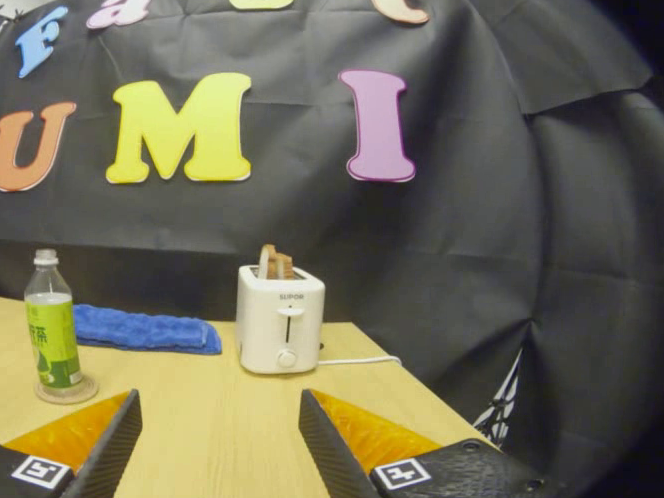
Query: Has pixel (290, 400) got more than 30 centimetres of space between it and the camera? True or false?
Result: True.
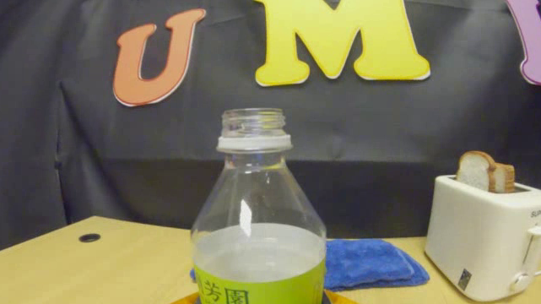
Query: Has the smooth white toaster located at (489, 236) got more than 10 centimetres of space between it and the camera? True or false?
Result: True.
